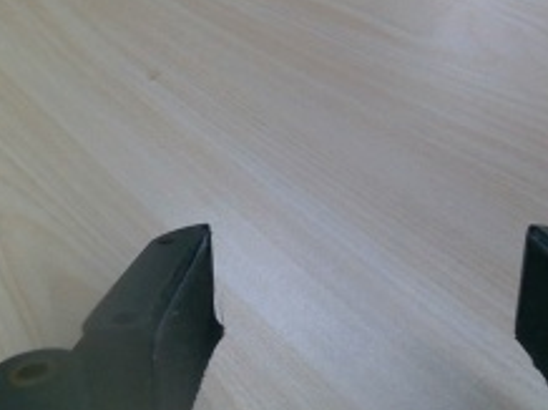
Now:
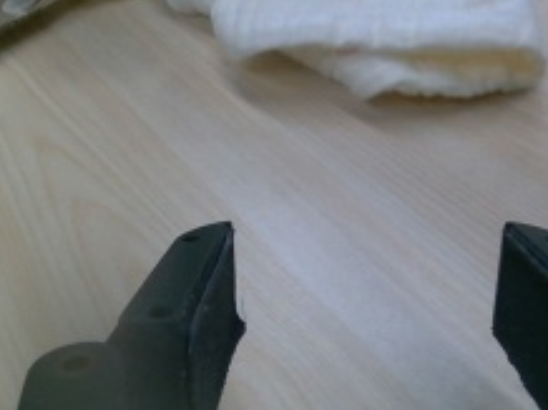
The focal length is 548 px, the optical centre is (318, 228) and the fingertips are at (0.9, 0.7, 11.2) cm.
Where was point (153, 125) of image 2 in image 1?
[80, 139]
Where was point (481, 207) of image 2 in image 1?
[391, 201]
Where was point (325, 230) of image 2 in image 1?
[247, 232]
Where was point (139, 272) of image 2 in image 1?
[71, 284]
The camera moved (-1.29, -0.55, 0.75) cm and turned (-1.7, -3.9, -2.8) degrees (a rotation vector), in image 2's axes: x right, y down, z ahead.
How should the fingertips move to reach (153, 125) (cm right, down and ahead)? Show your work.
Match in image 1: (80, 139)
Lens distortion: small
Without the rotation = (80, 139) rotated by (1.7, 3.9, 2.8) degrees = (127, 114)
Parallax in x = 127 - 153 = -26 px
Pixels from centre = 127 - 318 = -191 px
Depth = (focal length · move right - pixels from centre · move ahead) / parallax = (548 · (-1.29) - (-191) · 0.75) / (-26) = (-706.92 - (-143.25)) / (-26) = -563.67 / (-26) = 21.7 cm
Right of the camera = (x - centre x) · depth / focal length = (153 - 318) · 21.7 / 548 = -6.5 cm
Down from the camera = (y - centre y) · depth / focal length = (125 - 228) · 21.7 / 548 = -4.1 cm
Offset = (right, down, depth) - fingertips = (-6.5, -4.1, 21.7) - (0.9, 0.7, 11.2) = (-7.4, -4.8, 10.5) cm
Between the fingers? no
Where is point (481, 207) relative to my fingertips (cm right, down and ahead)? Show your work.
Match in image 1: (391, 201)
Lens distortion: small
Without the rotation = (391, 201) rotated by (1.7, 3.9, 2.8) degrees = (431, 189)
Parallax in x = 431 - 481 = -50 px
Pixels from centre = 431 - 318 = 113 px
Depth = (focal length · move right - pixels from centre · move ahead) / parallax = (548 · (-1.29) - 113 · 0.75) / (-50) = (-706.92 - 84.75) / (-50) = -791.67 / (-50) = 15.8 cm
Right of the camera = (x - centre x) · depth / focal length = (481 - 318) · 15.8 / 548 = 4.7 cm
Down from the camera = (y - centre y) · depth / focal length = (207 - 228) · 15.8 / 548 = -0.6 cm
Offset = (right, down, depth) - fingertips = (4.7, -0.6, 15.8) - (0.9, 0.7, 11.2) = (3.8, -1.3, 4.6) cm
Between the fingers? no
